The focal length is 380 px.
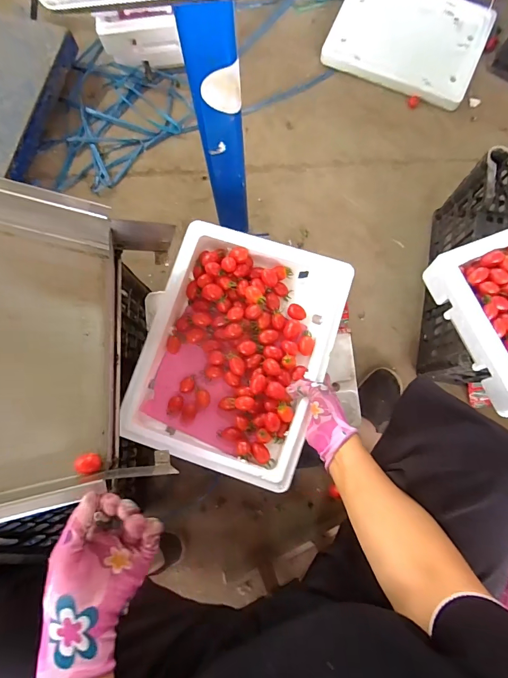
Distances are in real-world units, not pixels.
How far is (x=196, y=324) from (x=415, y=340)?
513mm

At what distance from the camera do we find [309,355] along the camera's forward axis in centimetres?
58.3

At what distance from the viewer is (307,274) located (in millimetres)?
613

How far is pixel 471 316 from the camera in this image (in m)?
0.584

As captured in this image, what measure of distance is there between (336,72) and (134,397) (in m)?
0.911

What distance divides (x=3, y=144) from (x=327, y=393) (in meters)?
0.883

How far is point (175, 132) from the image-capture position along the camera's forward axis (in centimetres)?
95.0

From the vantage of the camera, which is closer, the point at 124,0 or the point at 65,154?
the point at 124,0

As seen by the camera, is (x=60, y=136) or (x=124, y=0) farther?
(x=60, y=136)

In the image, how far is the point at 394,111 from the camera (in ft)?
3.098

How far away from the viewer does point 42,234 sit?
18.71 inches

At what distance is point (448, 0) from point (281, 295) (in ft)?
2.989

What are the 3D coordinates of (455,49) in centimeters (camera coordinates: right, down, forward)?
(47.3, -67.8, 95.1)

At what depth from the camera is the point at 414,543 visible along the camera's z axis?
0.383 meters

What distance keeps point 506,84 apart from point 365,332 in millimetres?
663

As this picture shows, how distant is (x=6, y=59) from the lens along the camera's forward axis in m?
0.865

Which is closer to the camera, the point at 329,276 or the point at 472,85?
the point at 329,276

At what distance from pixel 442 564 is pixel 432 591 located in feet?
0.094

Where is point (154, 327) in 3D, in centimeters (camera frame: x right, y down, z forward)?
(-15.0, -1.6, 57.1)

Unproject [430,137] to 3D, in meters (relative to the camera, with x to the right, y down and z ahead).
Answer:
(0.407, -0.464, 0.925)

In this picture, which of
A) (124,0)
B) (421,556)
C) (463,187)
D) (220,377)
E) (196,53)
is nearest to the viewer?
(124,0)

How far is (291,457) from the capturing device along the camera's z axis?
0.538 meters

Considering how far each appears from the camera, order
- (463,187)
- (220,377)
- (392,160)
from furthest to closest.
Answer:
(392,160) → (463,187) → (220,377)
